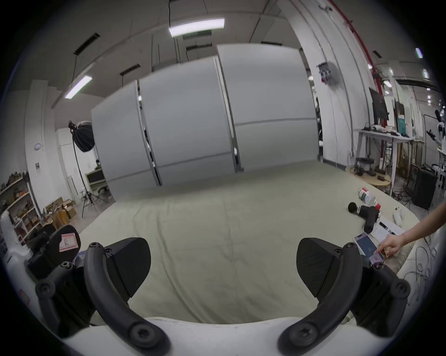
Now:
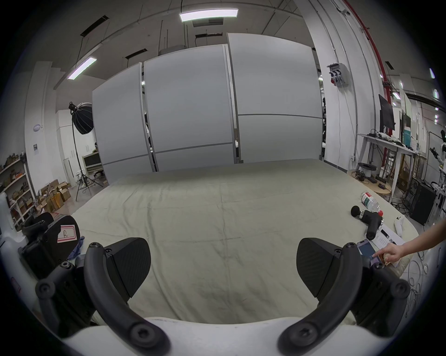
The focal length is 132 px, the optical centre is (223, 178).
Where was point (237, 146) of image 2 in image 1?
[236, 154]
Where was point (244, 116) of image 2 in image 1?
[242, 126]
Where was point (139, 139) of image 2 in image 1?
[140, 154]
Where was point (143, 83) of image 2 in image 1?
[139, 98]
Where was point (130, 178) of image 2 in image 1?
[135, 193]
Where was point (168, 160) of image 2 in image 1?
[171, 174]
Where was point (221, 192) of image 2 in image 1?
[224, 201]
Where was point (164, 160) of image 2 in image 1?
[167, 174]
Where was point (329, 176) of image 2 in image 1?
[327, 175]
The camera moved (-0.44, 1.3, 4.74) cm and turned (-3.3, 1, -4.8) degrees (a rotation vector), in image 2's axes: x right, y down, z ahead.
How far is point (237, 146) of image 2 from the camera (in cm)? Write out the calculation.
Same point in image 1: (236, 154)
Lens distortion: small
With the camera's turn undone = (236, 154) rotated by (3.3, -1, 4.8) degrees = (236, 147)
Shift in x = 236 - 237 = -1 px, too small to triangulate
Estimated depth ≈ 145.9 cm
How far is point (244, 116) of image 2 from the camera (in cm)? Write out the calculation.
Same point in image 1: (242, 126)
Lens distortion: too large to triangulate
Estimated depth ≈ 132.8 cm
